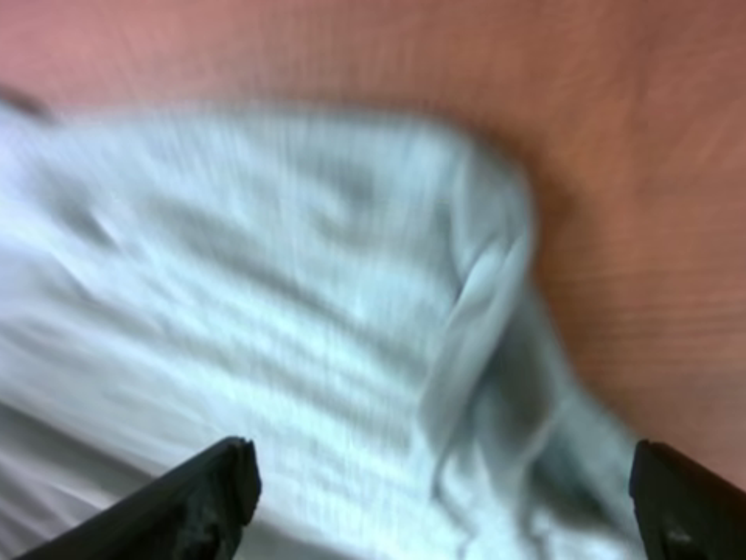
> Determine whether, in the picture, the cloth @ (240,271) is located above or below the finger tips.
In the picture, the cloth @ (240,271) is above the finger tips.
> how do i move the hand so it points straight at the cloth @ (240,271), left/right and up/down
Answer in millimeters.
Approximately 68 mm left and 4 mm up.
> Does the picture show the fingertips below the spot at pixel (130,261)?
Yes.
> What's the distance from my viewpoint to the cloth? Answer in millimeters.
165 mm.
